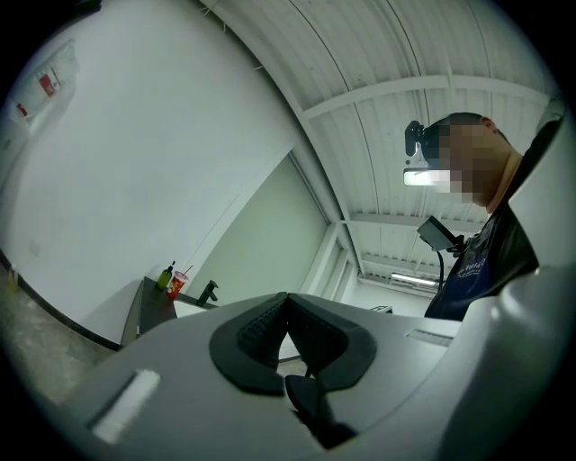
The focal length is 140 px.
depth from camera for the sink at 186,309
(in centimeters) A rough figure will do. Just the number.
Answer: 59
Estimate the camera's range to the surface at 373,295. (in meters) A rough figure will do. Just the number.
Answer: 3.94
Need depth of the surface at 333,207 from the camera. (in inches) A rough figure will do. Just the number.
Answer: 84
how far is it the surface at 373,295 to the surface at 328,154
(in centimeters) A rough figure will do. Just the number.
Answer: 474
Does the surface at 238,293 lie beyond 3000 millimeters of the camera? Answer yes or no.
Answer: No.
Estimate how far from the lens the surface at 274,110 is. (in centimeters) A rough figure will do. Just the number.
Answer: 117
